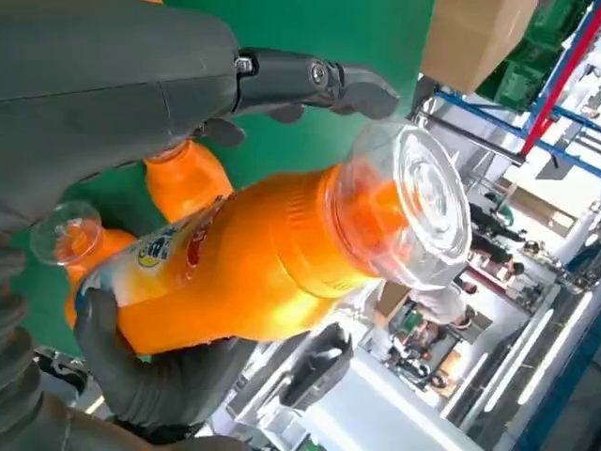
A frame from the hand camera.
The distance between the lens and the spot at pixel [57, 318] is 0.417 m.
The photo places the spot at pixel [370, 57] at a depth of 0.657 m.
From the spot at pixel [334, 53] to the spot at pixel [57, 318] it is 0.476 m.
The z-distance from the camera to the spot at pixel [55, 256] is 0.333 m.
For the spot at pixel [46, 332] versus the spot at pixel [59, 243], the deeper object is the spot at pixel [46, 332].
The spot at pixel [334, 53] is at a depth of 0.560 m.
